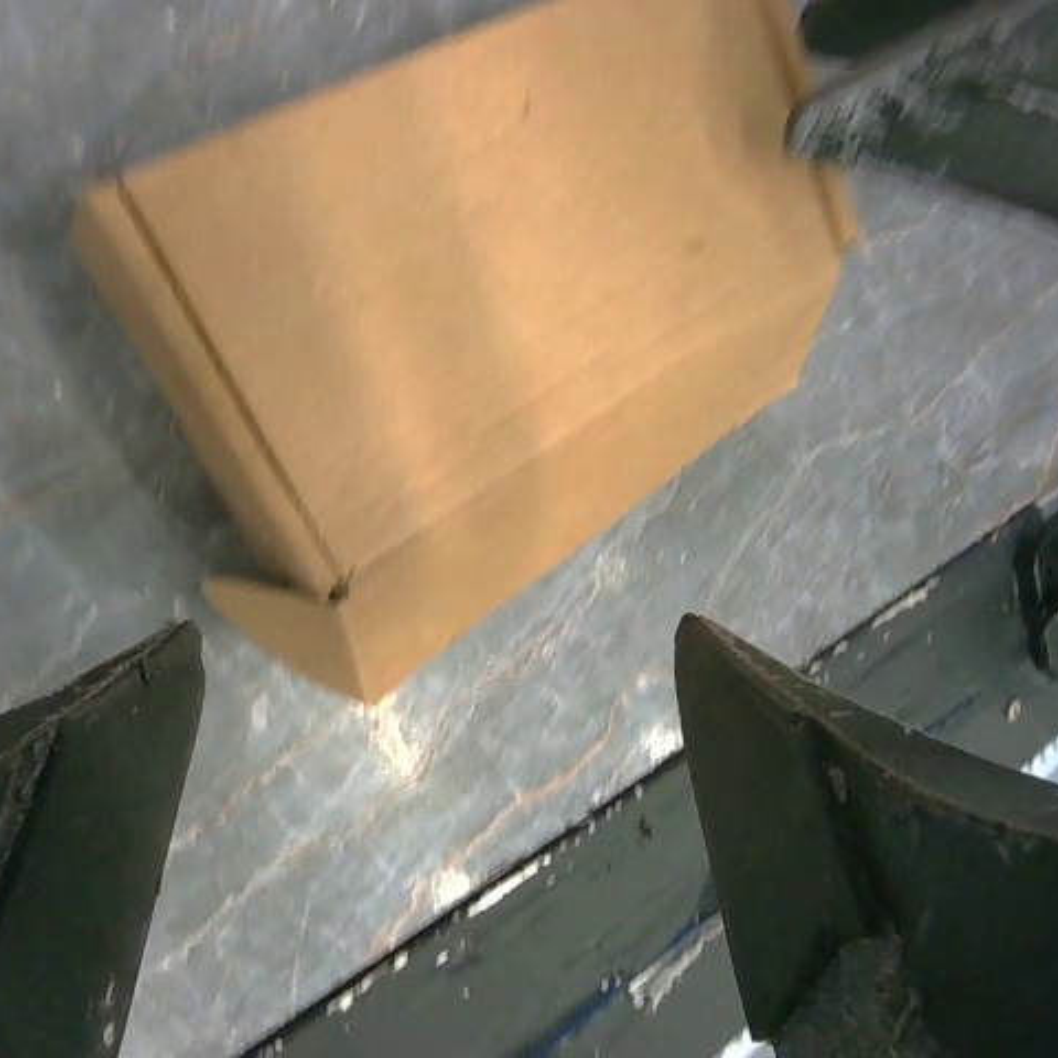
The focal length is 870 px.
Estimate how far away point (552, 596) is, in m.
0.27
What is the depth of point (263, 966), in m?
0.24
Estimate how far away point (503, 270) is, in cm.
19.4
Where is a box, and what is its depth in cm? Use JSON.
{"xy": [446, 307], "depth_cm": 18.8}
